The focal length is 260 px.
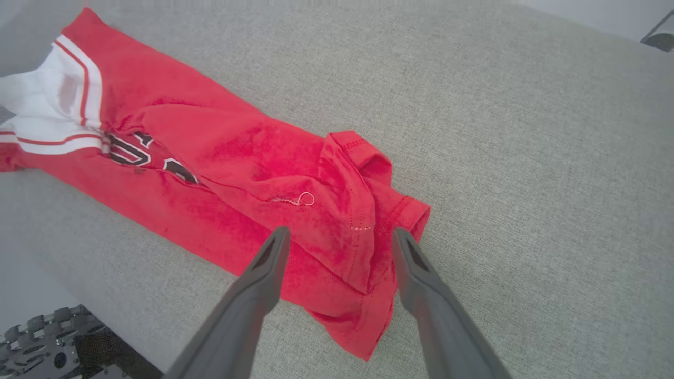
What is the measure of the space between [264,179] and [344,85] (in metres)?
0.12

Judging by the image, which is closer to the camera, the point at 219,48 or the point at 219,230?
the point at 219,230

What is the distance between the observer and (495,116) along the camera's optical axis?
0.21m

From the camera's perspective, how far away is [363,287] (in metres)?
0.16

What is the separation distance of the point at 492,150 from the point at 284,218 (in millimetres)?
170

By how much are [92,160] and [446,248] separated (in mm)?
293

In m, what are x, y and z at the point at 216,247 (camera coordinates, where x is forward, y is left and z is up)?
(0.191, 0.089, -0.028)

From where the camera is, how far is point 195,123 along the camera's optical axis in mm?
198

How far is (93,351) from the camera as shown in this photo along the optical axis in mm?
401

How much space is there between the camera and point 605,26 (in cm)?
26.4

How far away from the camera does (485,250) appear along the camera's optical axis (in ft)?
0.60

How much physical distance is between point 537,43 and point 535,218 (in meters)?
0.19

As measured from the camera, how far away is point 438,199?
0.642ft

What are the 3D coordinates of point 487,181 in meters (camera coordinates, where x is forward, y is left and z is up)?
(0.197, -0.115, 0.022)

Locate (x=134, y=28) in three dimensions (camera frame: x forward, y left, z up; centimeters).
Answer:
(29.6, 24.1, 21.5)

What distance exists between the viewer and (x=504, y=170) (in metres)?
0.20

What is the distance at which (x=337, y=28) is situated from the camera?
0.26 metres

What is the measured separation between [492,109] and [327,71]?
0.15 meters

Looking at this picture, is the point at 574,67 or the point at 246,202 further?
the point at 574,67

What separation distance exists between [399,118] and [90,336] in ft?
1.87
